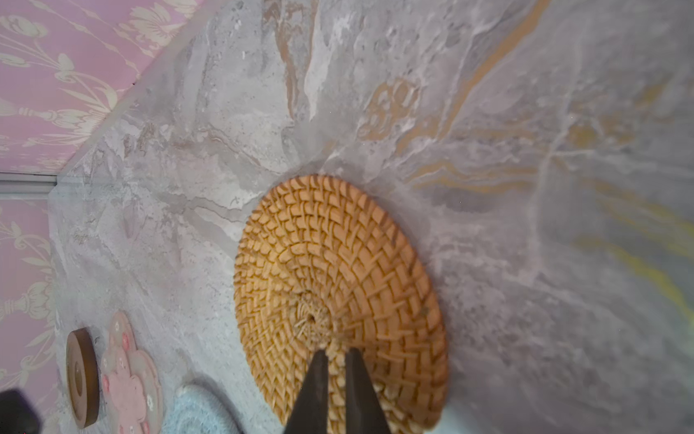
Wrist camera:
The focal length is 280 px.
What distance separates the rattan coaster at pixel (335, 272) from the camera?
about 106 mm
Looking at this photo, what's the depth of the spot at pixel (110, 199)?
about 274 mm
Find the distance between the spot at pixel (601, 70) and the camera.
about 66 mm
